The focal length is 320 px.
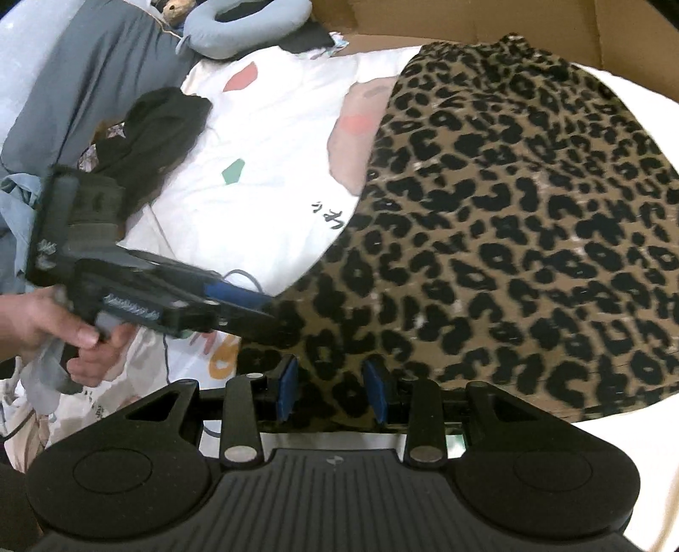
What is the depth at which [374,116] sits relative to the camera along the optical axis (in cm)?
31.4

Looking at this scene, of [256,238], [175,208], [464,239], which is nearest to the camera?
[464,239]

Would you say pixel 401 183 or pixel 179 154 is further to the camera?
pixel 179 154

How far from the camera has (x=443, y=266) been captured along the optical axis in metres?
0.188

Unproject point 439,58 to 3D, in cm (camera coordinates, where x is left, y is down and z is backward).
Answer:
(-10.6, -25.2, -25.9)

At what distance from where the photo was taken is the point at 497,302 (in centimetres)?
16.8

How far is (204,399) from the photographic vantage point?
81 mm

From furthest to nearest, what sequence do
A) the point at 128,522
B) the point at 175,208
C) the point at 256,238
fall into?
1. the point at 175,208
2. the point at 256,238
3. the point at 128,522

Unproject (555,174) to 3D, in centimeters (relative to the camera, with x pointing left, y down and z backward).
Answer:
(-16.4, -9.0, -18.8)

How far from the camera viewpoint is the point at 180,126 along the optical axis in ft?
1.414

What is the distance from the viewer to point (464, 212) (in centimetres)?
21.1

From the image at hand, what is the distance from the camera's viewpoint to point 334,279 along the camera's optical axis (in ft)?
0.699

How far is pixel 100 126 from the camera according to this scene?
481mm

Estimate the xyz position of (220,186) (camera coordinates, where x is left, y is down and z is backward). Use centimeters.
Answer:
(17.3, -15.1, -40.7)

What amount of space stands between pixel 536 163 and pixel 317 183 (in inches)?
8.63

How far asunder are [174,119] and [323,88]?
263 millimetres

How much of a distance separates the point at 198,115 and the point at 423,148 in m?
0.436

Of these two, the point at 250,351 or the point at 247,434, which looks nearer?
the point at 247,434

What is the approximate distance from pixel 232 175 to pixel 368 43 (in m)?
0.419

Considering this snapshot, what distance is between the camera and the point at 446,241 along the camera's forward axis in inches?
7.85

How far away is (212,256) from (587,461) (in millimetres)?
368

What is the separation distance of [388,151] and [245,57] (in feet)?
1.676
